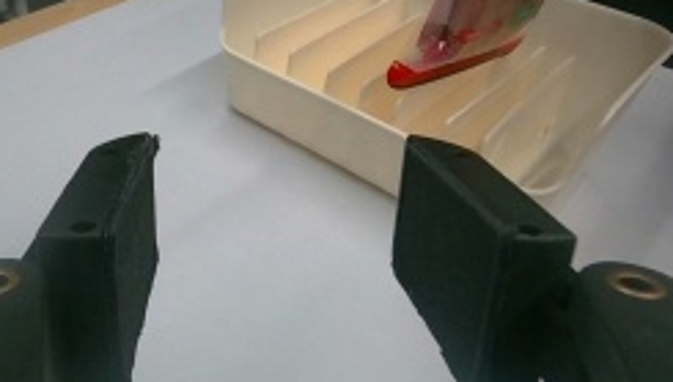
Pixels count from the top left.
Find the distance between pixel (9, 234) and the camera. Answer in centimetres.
29.6 centimetres.
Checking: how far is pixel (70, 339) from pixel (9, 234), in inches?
10.2 inches.
